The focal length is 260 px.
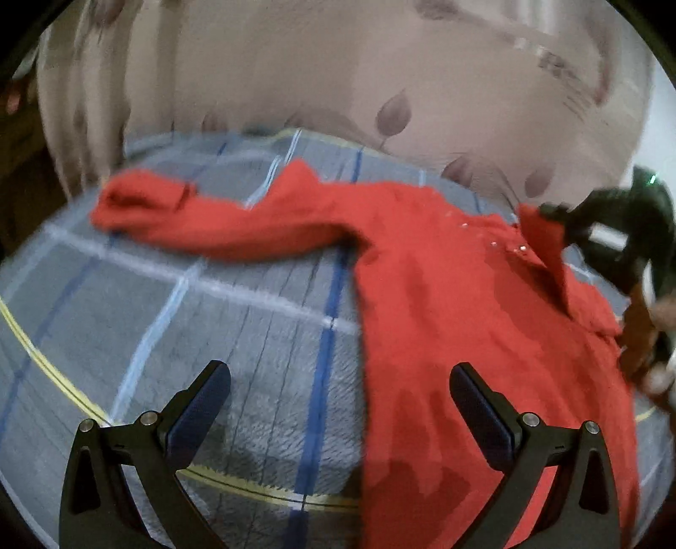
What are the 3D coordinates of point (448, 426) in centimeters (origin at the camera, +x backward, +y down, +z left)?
(-12.0, 7.9, -6.1)

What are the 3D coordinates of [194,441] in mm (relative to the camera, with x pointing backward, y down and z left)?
(-67, 54, 49)

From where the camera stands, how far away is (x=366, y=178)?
34.9cm

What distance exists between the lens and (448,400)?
0.133m

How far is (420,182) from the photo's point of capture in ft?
1.233

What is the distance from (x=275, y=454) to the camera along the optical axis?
0.340 feet

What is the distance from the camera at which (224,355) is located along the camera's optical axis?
0.134 meters

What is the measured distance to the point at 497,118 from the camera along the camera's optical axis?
30.0 centimetres

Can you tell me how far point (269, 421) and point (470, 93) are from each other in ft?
1.572

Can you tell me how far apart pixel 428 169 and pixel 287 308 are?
381mm

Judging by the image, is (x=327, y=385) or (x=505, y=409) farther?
(x=327, y=385)

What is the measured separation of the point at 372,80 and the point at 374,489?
0.471 m

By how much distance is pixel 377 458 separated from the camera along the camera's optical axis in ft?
0.336

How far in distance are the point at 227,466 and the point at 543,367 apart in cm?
23.8

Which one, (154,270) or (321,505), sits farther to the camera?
(154,270)

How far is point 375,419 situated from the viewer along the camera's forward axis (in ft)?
0.387

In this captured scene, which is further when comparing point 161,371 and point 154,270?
point 154,270
